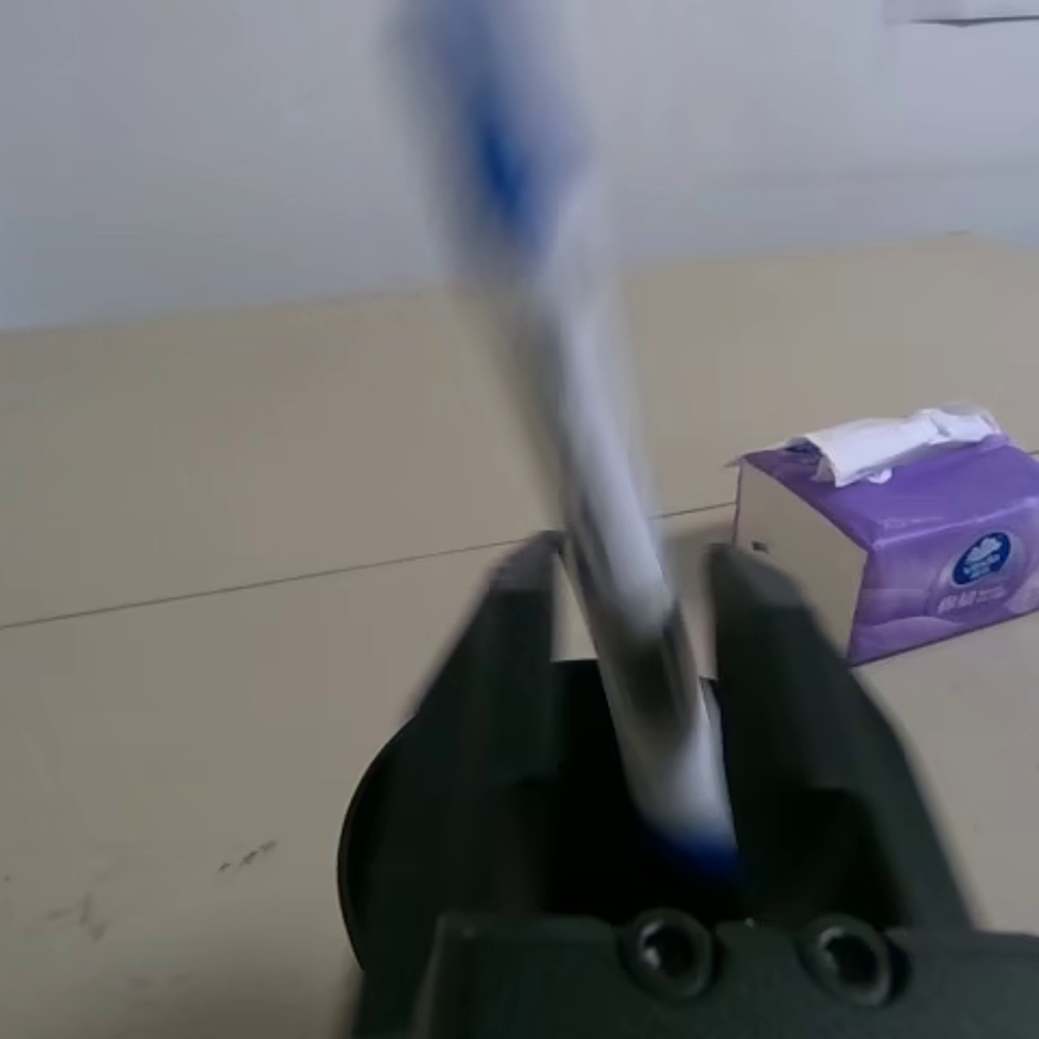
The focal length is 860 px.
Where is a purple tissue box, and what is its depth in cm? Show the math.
Position in the image: (944, 550)
Edges: (911, 464), (921, 643)
Size in pixels = √((921 - 911)² + (643 - 464)²) = 179 px
True size ≈ 7.7 cm
Depth = focal length · true size / size in pixels = 860 · 7.7 / 179 = 37.0 cm
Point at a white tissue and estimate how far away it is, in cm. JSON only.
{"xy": [864, 449], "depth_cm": 35.9}
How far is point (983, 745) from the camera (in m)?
0.315
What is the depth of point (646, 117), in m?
1.218
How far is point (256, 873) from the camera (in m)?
0.274
